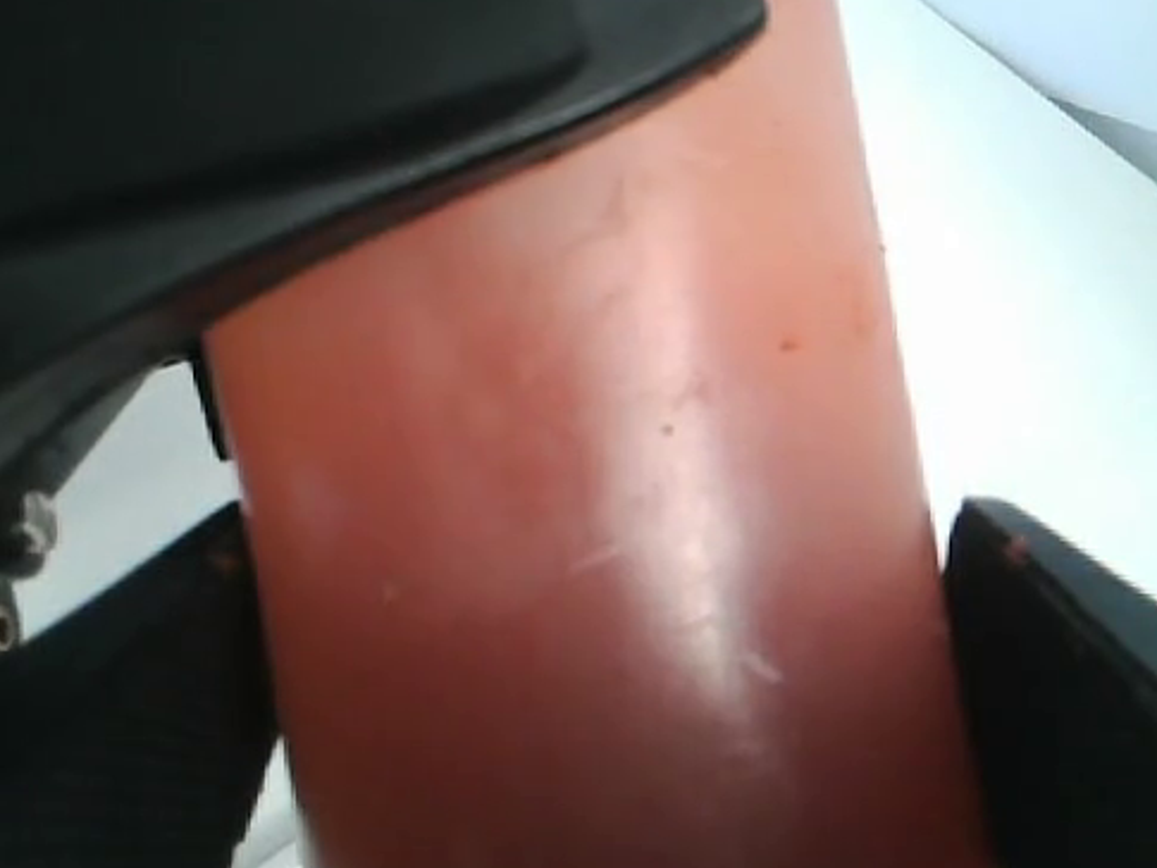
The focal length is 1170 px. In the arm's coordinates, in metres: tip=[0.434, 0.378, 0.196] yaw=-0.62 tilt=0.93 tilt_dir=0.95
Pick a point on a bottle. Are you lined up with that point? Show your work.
Bottle: pixel (602, 580)
Going straight down, the gripper lands at: (614, 646)
Offset right in the image ≈ -0.003 m
Offset up in the image ≈ -0.007 m (measured parallel to the ground, though from here the point appears above the landing spot)
Image right, in the arm's axes = (cos(yaw), sin(yaw)) = (cos(-0.62), sin(-0.62)) = (0.814, -0.581)
Image up, in the arm's axes = (-sin(yaw), cos(yaw)) = (0.581, 0.814)
Move = offset right × image right + offset up × image up = -0.003 × (0.814, -0.581) + (-0.007) × (0.581, 0.814) = (-0.007, -0.004) m
Goal = tip + move = (0.434, 0.378) + (-0.007, -0.004) = (0.427, 0.374) m
Length of the move = √((-0.007)² + (-0.004)²) = 0.008 m
Lined up (within 0.02 m)? 0.008 < 0.02, so yes
